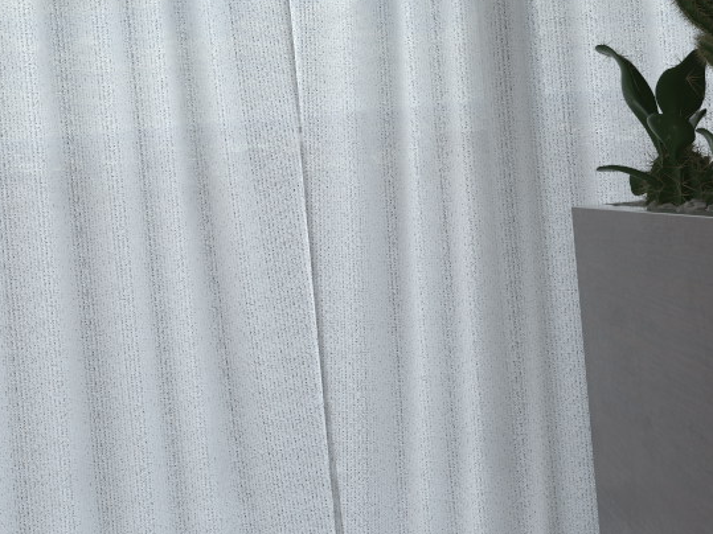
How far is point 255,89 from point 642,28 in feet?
2.46

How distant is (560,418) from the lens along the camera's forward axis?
2326mm

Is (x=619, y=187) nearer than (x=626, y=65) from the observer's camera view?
No

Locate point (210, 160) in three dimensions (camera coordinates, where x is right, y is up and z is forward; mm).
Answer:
(-280, 205, 2237)

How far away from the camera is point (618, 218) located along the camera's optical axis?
51.4 inches

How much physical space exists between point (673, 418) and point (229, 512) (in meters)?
1.30

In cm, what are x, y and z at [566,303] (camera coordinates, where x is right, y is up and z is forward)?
(41, -7, 229)

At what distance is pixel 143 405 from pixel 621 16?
3.94ft

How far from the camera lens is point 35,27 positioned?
7.43 ft

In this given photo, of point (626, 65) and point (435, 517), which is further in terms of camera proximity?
point (435, 517)

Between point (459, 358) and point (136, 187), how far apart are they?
0.71 meters

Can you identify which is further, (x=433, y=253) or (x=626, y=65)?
(x=433, y=253)

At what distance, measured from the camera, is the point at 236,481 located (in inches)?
89.3

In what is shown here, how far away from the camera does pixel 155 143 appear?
2.25 metres

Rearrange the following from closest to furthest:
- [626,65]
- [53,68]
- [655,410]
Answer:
[655,410] < [626,65] < [53,68]

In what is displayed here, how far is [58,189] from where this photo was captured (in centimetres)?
224

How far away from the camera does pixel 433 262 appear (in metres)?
2.29

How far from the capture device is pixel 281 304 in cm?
228

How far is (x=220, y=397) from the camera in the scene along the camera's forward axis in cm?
226

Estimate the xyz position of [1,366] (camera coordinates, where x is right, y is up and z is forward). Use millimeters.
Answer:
(-687, -193, 2272)

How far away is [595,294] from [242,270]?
0.99m

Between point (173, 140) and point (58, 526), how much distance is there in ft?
2.60

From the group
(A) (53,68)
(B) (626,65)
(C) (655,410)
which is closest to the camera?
(C) (655,410)
